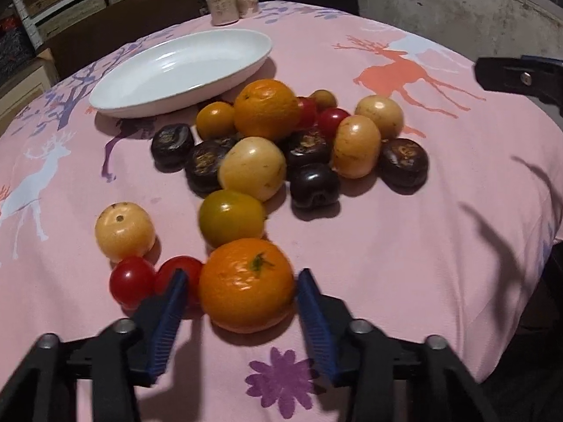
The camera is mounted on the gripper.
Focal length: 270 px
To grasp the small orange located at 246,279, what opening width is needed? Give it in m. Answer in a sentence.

I'd say 0.042 metres.

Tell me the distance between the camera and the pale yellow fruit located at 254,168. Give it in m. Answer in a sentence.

It's roughly 0.154 metres from the lens.

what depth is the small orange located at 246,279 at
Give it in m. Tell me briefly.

Maybe 0.106 metres.

